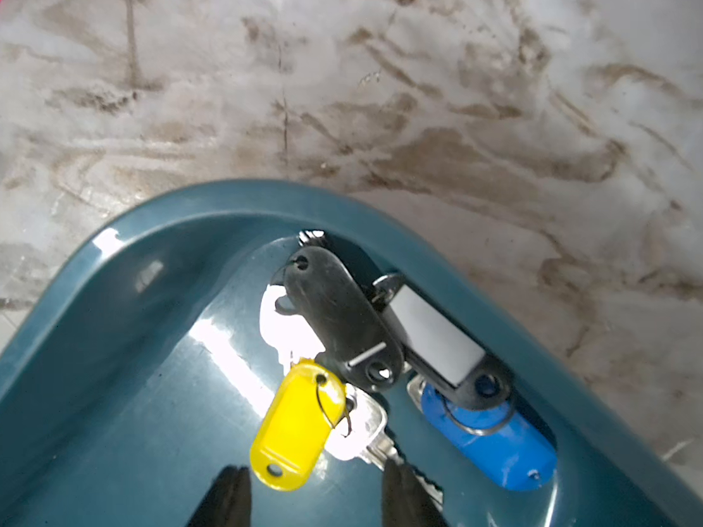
**How much farther forward along the tool axis is the yellow-tagged key than the fingertips? Use a full sentence.**
Ignoring sideways offset, the yellow-tagged key is ahead of the fingertips along the approach axis by 3.8 cm.

**Does the ray from the fingers go within 3 cm of the yellow-tagged key? Reply YES or NO.**
YES

